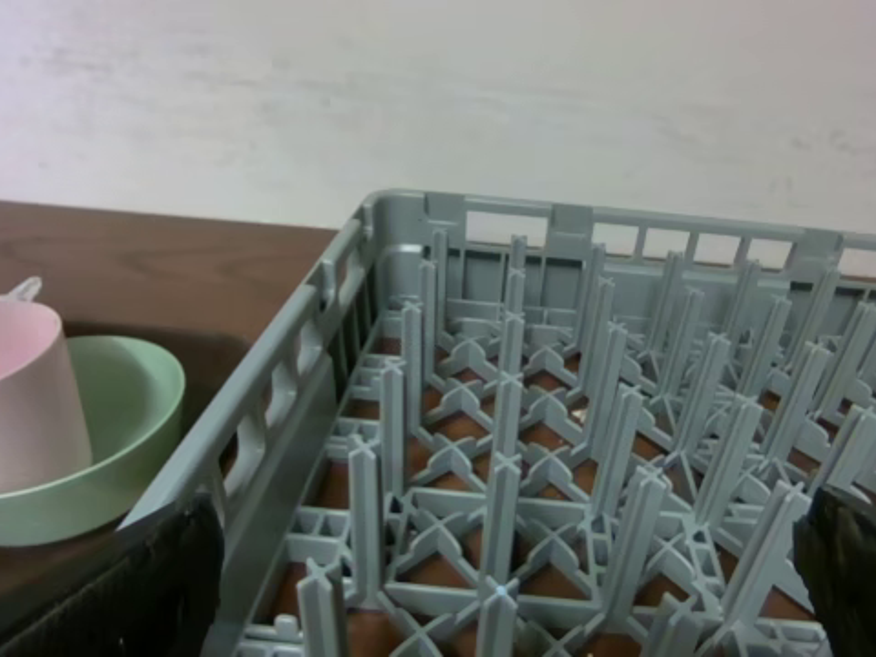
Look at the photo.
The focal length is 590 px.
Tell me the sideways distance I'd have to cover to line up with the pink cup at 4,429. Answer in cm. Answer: 20.2 centimeters to the left
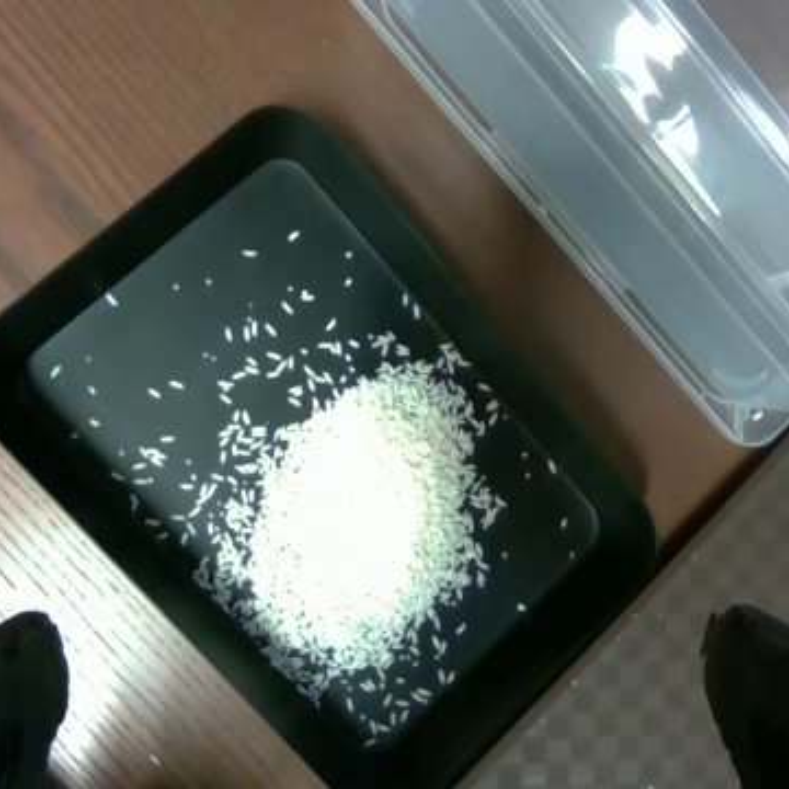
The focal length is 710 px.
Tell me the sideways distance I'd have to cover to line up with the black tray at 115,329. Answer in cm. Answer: 12.2 centimeters to the left
